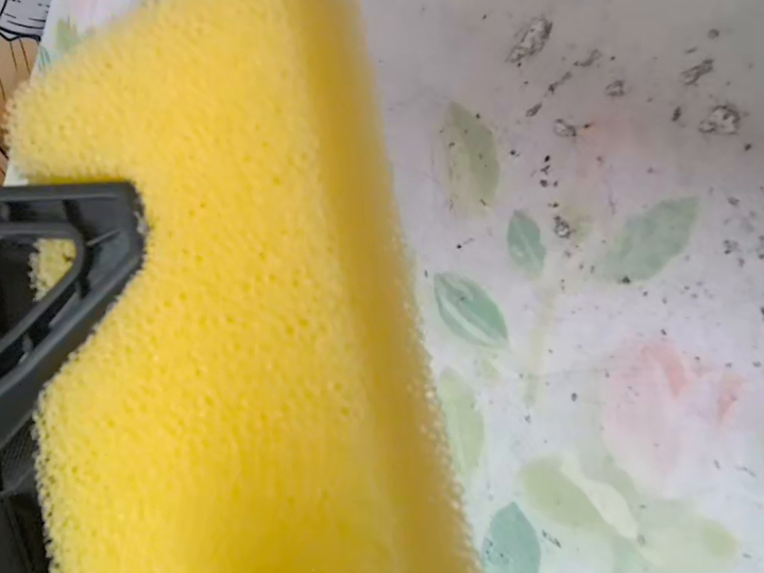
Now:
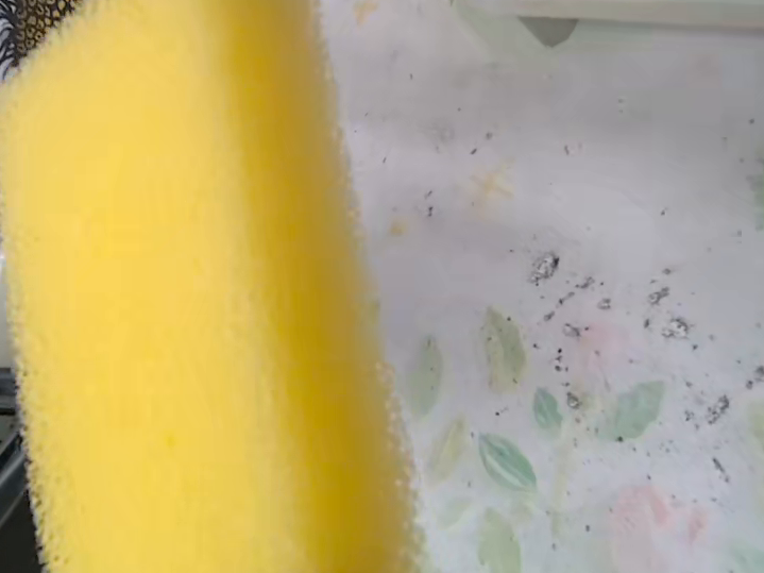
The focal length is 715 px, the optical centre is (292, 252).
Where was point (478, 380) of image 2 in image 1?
[435, 201]
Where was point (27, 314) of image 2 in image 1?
moved
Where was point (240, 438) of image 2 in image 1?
moved
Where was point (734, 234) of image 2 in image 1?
out of view
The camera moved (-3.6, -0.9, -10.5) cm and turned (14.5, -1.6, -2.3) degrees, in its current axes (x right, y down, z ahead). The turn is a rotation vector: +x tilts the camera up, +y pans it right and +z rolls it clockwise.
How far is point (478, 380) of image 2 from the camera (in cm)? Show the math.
Same point in image 1: (435, 201)
Lens distortion: small, but non-square pixels can throw off triangulation
Estimated depth ~ 38.1 cm
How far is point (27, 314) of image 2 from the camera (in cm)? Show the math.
Same point in image 1: it moved, so can't triangulate
Estimated depth ~ 13.6 cm
